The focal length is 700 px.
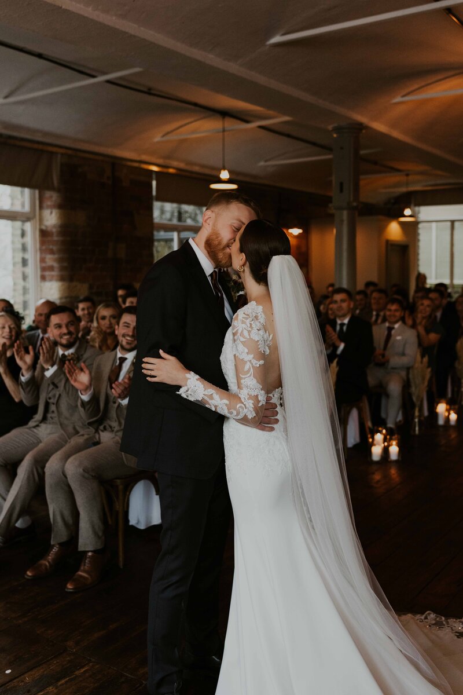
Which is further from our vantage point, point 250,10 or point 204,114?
point 204,114

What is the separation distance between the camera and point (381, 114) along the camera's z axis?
7781 millimetres

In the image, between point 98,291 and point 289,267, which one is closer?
point 289,267

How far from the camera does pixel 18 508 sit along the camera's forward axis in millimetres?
3838

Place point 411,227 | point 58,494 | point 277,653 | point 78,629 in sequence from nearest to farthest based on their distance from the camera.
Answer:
point 277,653, point 78,629, point 58,494, point 411,227

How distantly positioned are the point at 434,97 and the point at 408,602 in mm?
6128

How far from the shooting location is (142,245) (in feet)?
34.0

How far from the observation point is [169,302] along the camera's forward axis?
2.39 m

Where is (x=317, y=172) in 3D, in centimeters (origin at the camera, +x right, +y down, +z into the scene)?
(163, -332, 1338)

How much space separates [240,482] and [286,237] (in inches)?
33.1

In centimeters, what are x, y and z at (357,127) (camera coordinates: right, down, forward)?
(140, -245, 782)

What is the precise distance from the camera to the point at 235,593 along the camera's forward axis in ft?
7.77

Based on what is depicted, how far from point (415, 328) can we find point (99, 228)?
4.50 m

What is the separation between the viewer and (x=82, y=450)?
12.8ft

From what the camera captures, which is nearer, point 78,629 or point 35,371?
point 78,629

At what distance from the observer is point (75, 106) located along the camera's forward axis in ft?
25.8

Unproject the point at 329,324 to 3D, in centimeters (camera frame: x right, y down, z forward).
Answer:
(93, -22, 668)

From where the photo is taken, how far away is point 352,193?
8.15 metres

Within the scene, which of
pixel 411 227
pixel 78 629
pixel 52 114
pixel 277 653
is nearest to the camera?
pixel 277 653

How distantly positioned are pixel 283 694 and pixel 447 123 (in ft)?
27.1

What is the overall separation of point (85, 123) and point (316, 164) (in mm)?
5348

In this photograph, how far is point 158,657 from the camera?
7.91 feet

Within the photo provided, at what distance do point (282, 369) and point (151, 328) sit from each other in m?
0.46
